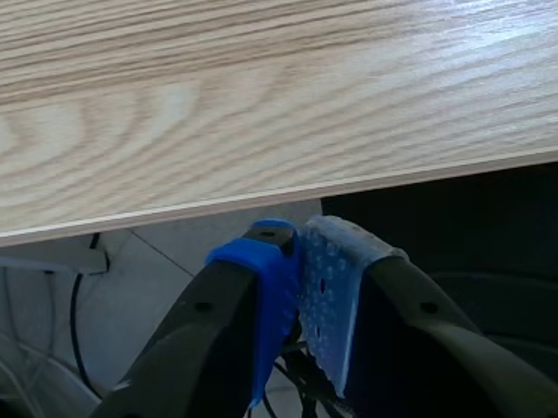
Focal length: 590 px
[request] How much distance separates the camera from point (x=74, y=197), in centimetres?
[reply] 15.6 cm.
[request] Determine the distance from point (x=483, y=229) to point (x=74, y=197). In centimetres, please.
[reply] 27.9 cm.
[request] How far is point (x=114, y=372) located from point (x=129, y=158), in centimetres?
[reply] 77.9 cm.
[request] In this picture, how far from the camera is point (x=483, y=229), in centimetres?
[reply] 36.8 cm.
[request] How far away from the viewer does point (x=458, y=89) sit, in centimetres?
[reply] 15.2 cm.
[request] Report the depth value at point (x=129, y=158). In centimetres, please.
[reply] 15.6 cm.
[request] what is distance of point (x=114, y=372) to the camera
In centimetres, please.
[reply] 86.2 cm.
